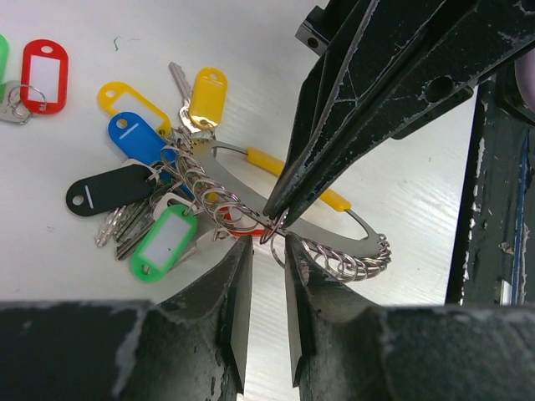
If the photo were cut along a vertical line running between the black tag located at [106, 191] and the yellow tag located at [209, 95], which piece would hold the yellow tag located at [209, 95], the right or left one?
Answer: right
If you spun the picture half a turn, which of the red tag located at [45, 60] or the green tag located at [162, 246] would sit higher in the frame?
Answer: the green tag
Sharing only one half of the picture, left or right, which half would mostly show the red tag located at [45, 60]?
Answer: left
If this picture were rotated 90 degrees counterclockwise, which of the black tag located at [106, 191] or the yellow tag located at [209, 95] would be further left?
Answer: the yellow tag
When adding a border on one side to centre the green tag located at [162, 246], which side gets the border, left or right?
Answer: left
